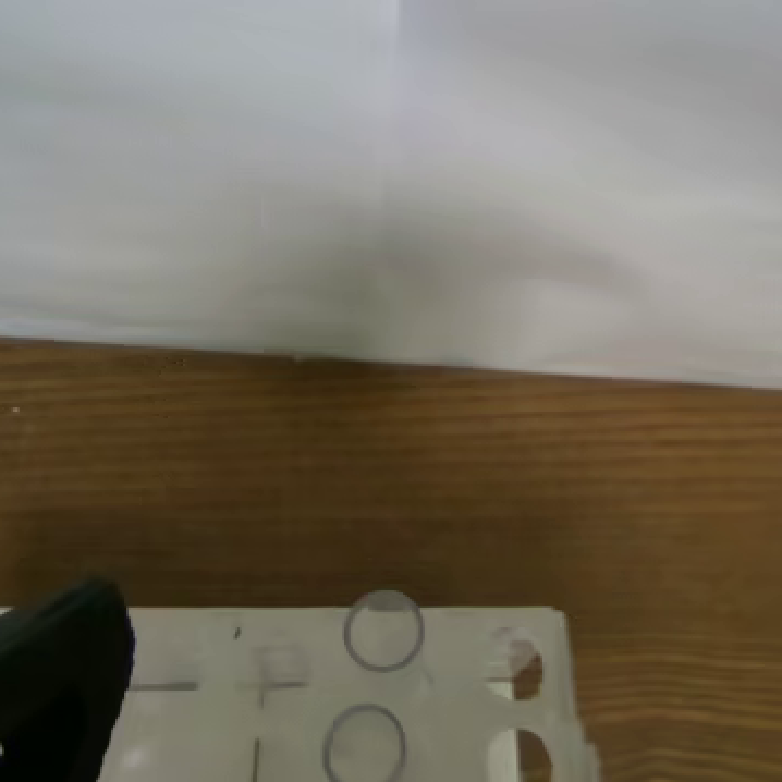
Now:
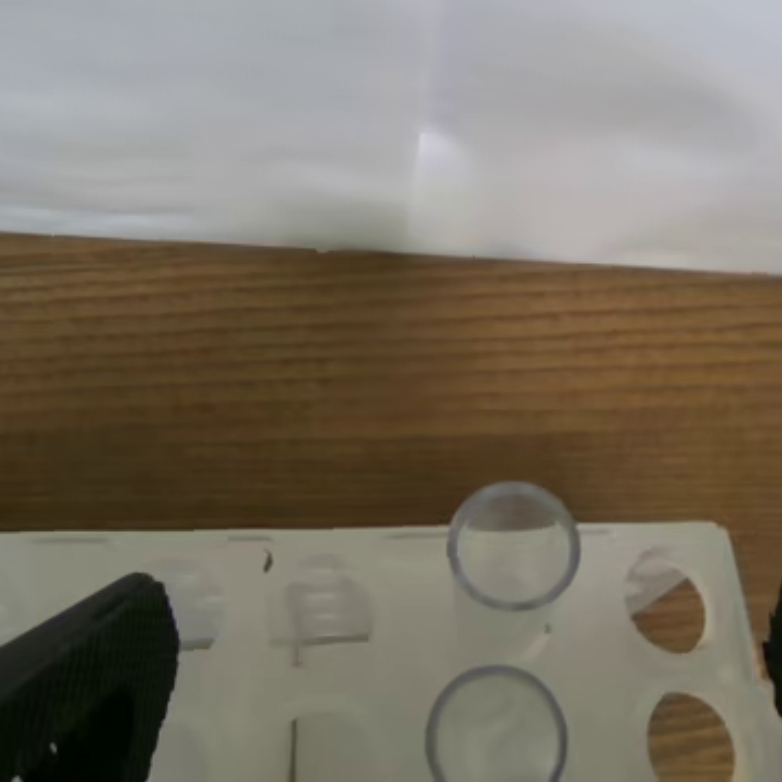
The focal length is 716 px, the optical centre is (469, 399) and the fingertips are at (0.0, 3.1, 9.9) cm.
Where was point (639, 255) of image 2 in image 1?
[563, 366]
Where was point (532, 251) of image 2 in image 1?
[475, 361]
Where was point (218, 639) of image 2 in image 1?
[202, 683]
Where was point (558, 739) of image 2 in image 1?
[399, 756]
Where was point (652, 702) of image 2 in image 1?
[508, 735]
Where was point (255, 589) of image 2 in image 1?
[228, 650]
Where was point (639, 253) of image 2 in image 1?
[562, 364]
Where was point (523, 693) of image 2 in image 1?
[386, 724]
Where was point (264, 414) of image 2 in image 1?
[246, 498]
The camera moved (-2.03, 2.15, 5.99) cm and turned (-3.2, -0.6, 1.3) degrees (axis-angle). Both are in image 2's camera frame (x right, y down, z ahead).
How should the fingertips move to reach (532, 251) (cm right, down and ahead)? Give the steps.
Same point in image 1: (475, 361)
Lens distortion: small
Corrected for the turn = (475, 361) rotated by (3.2, 0.6, -1.3) degrees = (481, 321)
Parallax in y = 321 - 251 = 70 px
Pixels from centre = 321 - 399 = -78 px
Depth = (focal length * move down - pixels from centre * move ahead) / parallax = (716 * 2.15 - (-78) * 5.99) / 70 = (1539.4 - (-467.22)) / 70 = 2006.62 / 70 = 28.7 cm
Right of the camera = (x - centre x) * depth / focal length = (532 - 469) * 28.7 / 716 = 2.5 cm
Down from the camera = (y - centre y) * depth / focal length = (251 - 399) * 28.7 / 716 = -5.9 cm
Offset = (right, down, depth) - fingertips = (2.5, -5.9, 28.7) - (0.0, 3.1, 9.9) = (2.5, -9.0, 18.8) cm
Between the fingers? no
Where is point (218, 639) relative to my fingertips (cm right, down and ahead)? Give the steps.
Same point in image 1: (202, 683)
Lens distortion: small
Corrected for the turn = (202, 683) rotated by (3.2, 0.6, -1.3) degrees = (222, 642)
Parallax in x = 222 - 218 = 4 px, too small to triangulate
Depth by eye ~ 11.9 cm
Right of the camera = (x - centre x) * depth / focal length = (218 - 469) * 11.9 / 716 = -4.2 cm
Down from the camera = (y - centre y) * depth / focal length = (639 - 399) * 11.9 / 716 = 4.0 cm
Offset = (right, down, depth) - fingertips = (-4.2, 4.0, 11.9) - (0.0, 3.1, 9.9) = (-4.2, 0.9, 2.0) cm
Between the fingers? no
